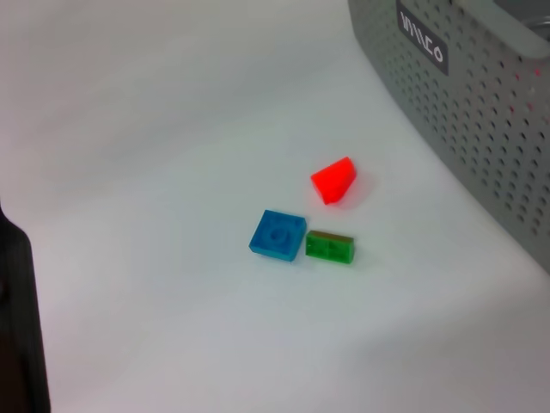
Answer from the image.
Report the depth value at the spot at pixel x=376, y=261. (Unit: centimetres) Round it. Around 35 centimetres.
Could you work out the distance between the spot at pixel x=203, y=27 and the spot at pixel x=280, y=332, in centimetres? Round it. That's roughly 34 centimetres.
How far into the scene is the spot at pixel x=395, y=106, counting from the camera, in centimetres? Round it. About 41 centimetres from the camera.
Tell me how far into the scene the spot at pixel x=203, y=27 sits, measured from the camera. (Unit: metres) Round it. Roughly 0.53 metres from the viewpoint.
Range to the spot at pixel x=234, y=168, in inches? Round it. Its depth is about 17 inches.
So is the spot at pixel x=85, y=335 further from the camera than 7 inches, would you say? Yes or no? yes
